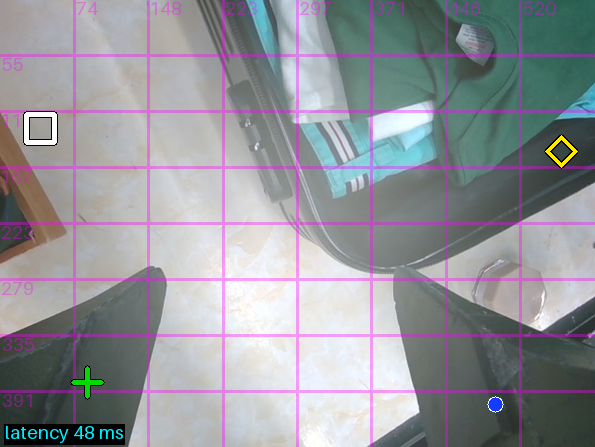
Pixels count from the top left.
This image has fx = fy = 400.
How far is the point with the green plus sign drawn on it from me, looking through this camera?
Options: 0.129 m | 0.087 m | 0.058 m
0.087 m
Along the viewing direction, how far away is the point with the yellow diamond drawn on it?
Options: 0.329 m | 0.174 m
0.329 m
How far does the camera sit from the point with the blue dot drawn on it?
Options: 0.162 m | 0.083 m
0.083 m
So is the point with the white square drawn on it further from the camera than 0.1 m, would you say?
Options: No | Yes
Yes
